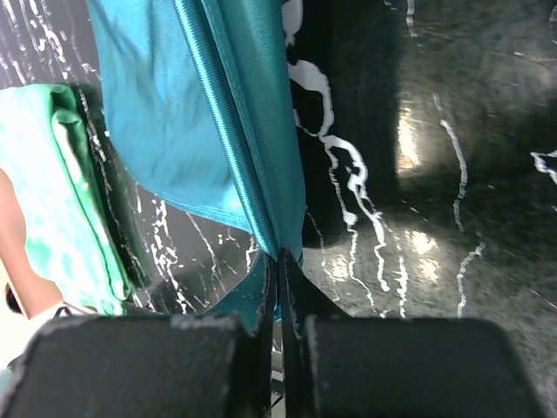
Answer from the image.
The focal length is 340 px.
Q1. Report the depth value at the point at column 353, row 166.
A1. 15.8cm

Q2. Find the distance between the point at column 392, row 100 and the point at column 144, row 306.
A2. 37.6cm

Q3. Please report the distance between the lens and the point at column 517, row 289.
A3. 13.0cm

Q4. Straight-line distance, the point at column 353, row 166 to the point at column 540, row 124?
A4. 7.1cm

